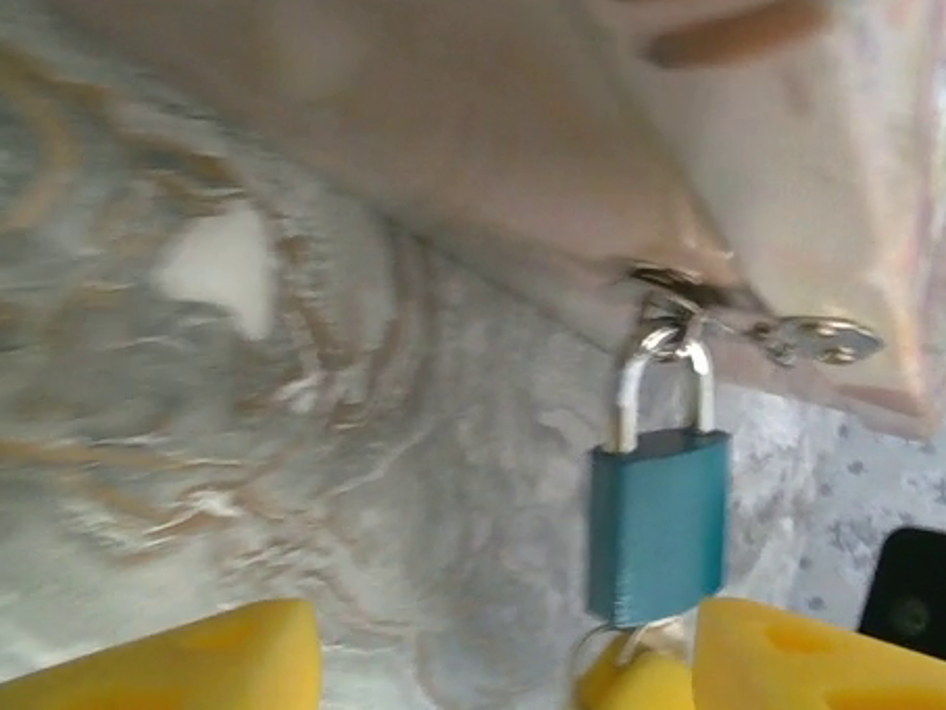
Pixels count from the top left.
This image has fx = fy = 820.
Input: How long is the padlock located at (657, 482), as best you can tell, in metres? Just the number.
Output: 0.042
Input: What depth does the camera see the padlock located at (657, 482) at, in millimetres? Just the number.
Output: 113
